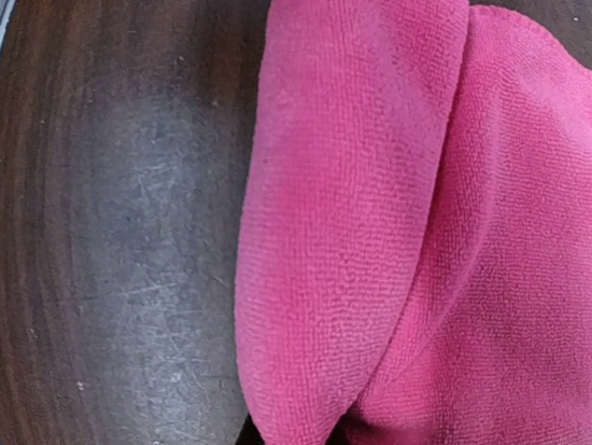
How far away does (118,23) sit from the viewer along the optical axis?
119mm

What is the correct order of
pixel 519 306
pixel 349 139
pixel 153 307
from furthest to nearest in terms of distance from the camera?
1. pixel 153 307
2. pixel 519 306
3. pixel 349 139

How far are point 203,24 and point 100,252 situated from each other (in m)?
0.088

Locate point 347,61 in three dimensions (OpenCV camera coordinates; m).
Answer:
(0.009, -0.029, 0.062)

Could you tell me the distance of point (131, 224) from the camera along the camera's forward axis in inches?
4.26

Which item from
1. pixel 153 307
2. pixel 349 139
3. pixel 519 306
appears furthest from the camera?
pixel 153 307

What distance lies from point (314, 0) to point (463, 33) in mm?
36

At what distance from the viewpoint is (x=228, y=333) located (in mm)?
103

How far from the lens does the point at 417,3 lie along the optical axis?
0.212 ft

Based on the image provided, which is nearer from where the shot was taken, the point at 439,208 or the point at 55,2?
the point at 439,208

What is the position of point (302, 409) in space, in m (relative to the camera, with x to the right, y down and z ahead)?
(0.001, 0.034, 0.061)

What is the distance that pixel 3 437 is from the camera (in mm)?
100

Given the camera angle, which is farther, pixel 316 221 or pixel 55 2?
pixel 55 2

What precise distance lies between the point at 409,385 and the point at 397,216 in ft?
0.141

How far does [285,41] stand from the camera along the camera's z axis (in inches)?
2.57

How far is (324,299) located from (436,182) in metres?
0.041

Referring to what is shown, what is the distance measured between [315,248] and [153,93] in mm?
88

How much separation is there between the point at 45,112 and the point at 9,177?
0.030m

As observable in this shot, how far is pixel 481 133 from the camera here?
0.083 meters

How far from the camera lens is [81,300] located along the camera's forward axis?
0.347 ft

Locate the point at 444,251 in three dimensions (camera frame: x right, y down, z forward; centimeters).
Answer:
(3.4, 0.7, 8.0)

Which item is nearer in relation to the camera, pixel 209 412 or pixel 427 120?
pixel 427 120

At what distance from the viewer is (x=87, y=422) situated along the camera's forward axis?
0.100 metres
